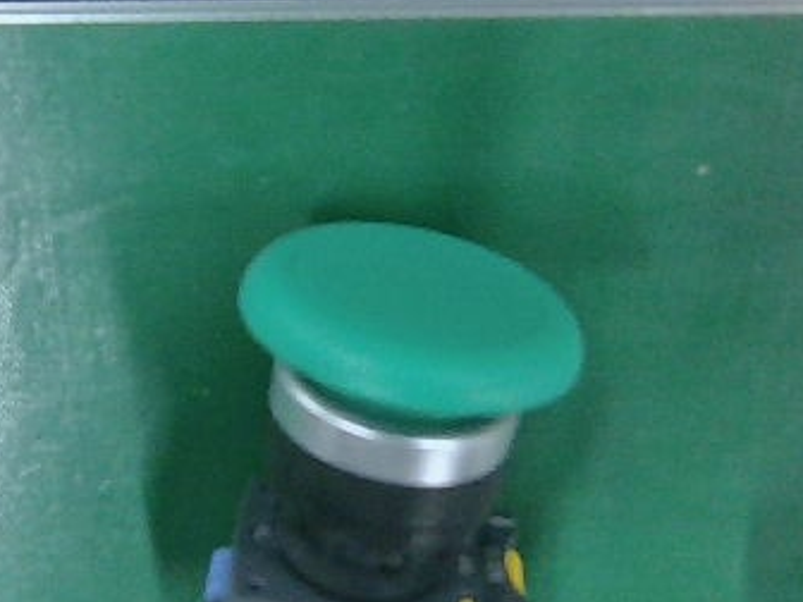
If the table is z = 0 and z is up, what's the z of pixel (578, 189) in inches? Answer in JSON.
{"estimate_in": 0.0}
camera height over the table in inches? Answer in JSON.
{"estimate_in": 5.4}
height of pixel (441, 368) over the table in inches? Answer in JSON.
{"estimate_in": 0.8}
